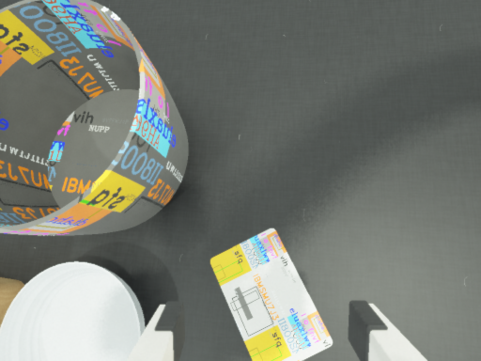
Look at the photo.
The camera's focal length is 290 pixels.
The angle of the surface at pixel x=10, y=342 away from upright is 17°.
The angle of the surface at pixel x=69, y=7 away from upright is 0°.
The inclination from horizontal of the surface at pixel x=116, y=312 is 0°.
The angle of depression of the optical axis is 74°.
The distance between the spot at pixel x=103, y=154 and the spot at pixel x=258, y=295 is 171mm.
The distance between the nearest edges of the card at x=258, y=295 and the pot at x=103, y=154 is 56mm.
